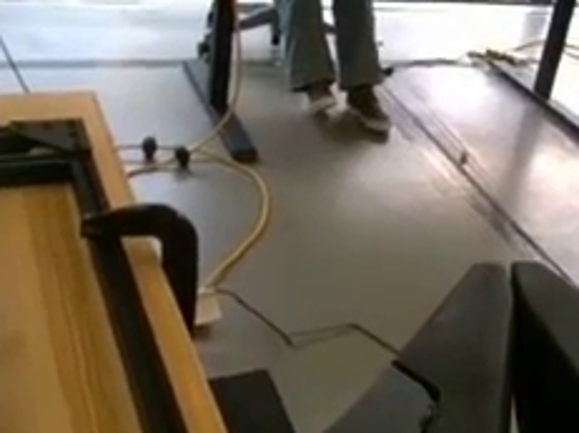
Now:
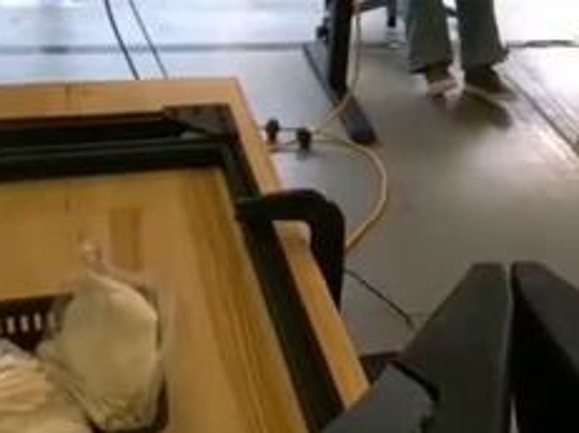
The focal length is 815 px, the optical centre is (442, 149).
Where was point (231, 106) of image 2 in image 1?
[85, 121]
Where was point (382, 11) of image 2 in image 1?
[265, 28]
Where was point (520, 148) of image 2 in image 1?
[403, 167]
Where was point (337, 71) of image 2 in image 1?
[218, 89]
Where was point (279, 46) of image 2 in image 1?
[158, 63]
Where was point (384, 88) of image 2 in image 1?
[266, 107]
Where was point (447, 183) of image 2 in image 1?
[329, 202]
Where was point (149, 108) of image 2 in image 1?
out of view
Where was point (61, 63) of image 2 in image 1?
out of view
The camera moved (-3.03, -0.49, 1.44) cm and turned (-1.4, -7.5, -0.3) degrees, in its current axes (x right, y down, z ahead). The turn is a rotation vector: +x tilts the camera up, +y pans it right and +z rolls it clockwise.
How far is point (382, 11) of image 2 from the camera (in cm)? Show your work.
Match in image 1: (265, 28)
Lens distortion: small
Corrected for the turn = (265, 28) rotated by (1.4, 7.5, 0.3) degrees = (374, 9)
Parallax in x = 374 − 382 = -8 px, too small to triangulate
Depth by eye ≈ 340.4 cm
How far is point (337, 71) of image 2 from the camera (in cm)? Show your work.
Match in image 1: (218, 89)
Lens distortion: small
Corrected for the turn = (218, 89) rotated by (1.4, 7.5, 0.3) degrees = (329, 70)
Parallax in x = 329 − 337 = -8 px, too small to triangulate
Depth by eye ≈ 274.5 cm
